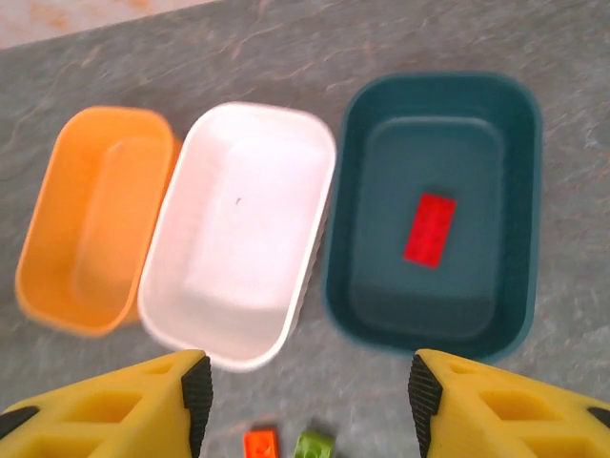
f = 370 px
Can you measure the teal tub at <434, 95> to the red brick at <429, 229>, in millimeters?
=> The vector from the teal tub at <434, 95> to the red brick at <429, 229> has a length of 126 mm.
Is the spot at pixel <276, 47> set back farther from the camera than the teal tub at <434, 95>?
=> yes
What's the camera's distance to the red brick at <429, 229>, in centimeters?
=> From the viewpoint of this photo, the red brick at <429, 229> is 34.6 cm away.
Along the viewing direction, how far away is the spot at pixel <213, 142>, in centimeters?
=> The estimated depth of the spot at pixel <213, 142> from the camera is 40.3 cm.
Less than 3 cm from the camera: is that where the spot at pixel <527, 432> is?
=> no
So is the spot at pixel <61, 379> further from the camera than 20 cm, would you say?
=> yes
